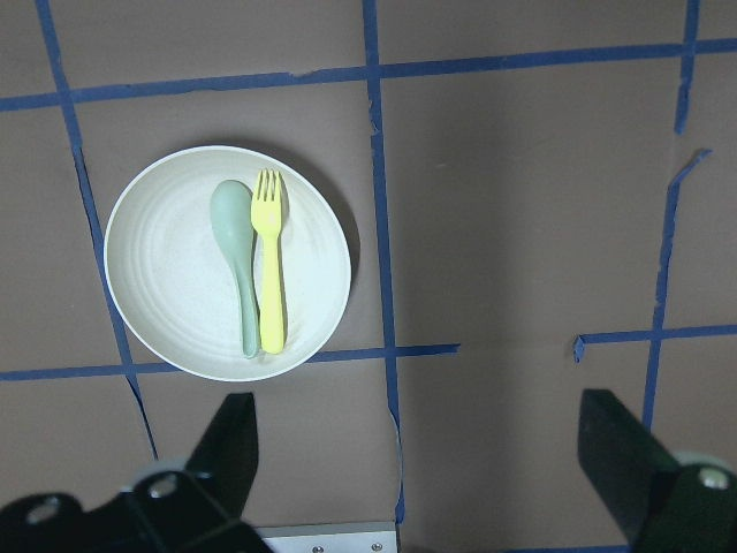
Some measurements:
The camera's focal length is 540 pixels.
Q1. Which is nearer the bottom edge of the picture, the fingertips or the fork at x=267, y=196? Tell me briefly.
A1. The fingertips are nearer the bottom of the picture than the fork at x=267, y=196.

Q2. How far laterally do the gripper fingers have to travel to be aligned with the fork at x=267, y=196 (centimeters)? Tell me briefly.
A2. 10.4 cm left, more or less.

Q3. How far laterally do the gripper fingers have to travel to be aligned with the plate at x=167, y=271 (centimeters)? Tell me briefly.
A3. 19.8 cm left, more or less.

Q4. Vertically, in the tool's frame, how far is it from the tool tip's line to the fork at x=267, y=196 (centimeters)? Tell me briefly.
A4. 4.4 cm up.

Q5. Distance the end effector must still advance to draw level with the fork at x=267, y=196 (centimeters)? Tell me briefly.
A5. Around 27.6 cm forward.

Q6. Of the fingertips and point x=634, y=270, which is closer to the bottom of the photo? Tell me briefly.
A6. The fingertips are nearer the bottom of the photo than point x=634, y=270.

